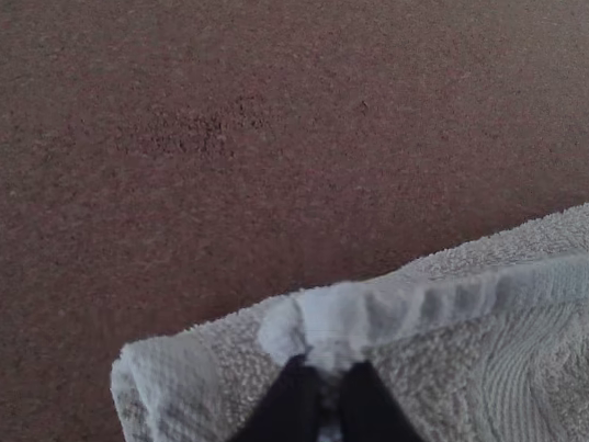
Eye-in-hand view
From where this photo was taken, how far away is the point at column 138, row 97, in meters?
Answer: The point at column 138, row 97 sits about 0.186 meters away.
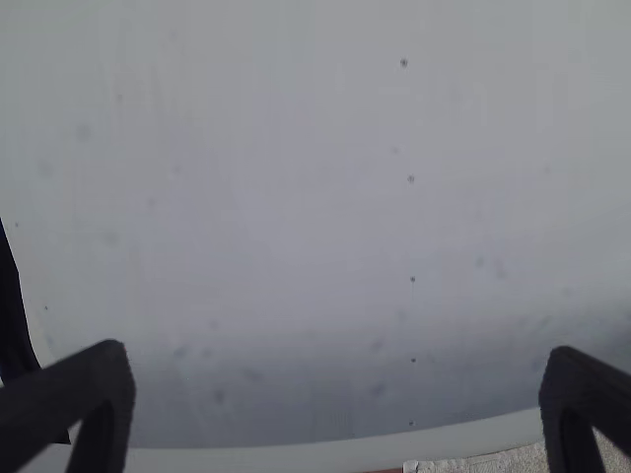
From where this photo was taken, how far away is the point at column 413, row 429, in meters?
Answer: The point at column 413, row 429 sits about 0.895 meters away.
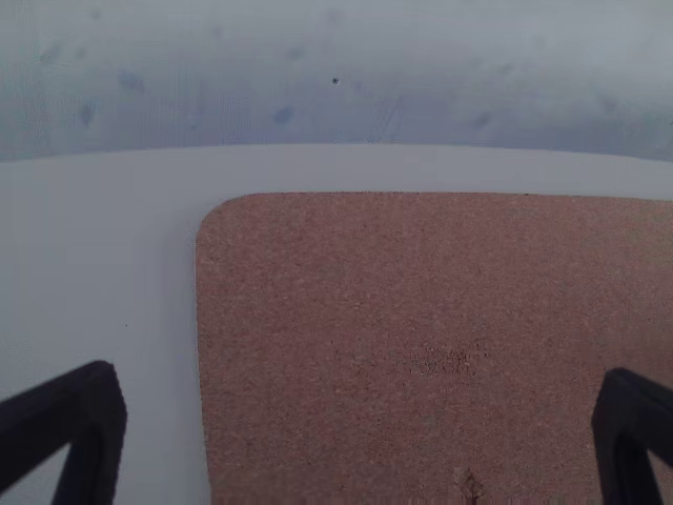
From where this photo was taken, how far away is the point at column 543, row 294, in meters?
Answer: The point at column 543, row 294 sits about 0.336 meters away.
